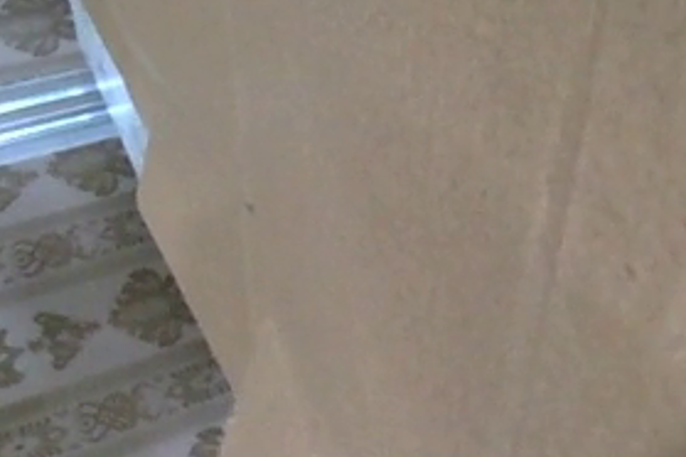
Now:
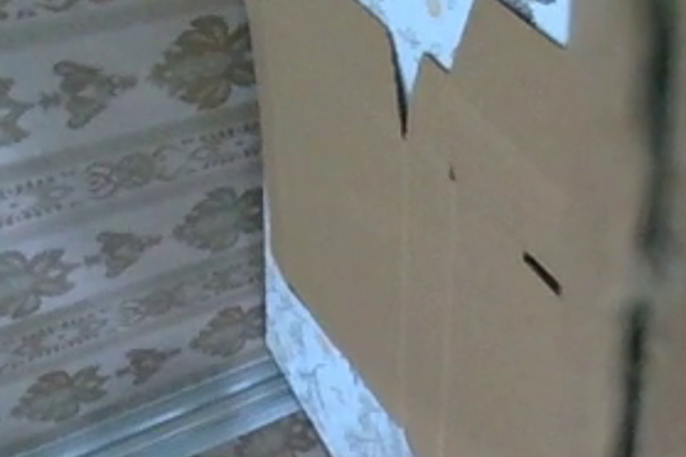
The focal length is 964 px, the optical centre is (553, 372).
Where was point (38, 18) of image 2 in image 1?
out of view
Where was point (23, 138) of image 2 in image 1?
out of view
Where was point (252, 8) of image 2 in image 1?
out of view
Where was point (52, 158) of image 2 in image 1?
out of view
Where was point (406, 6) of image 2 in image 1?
out of view
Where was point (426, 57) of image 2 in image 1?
out of view
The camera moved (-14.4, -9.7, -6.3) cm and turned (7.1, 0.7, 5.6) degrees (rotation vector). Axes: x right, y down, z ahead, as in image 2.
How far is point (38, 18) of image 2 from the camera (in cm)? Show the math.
Match in image 1: out of view, so can't triangulate
Depth by eye ≈ 46.3 cm
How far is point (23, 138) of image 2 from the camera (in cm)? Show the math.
Match in image 1: out of view, so can't triangulate
Depth by eye ≈ 51.5 cm
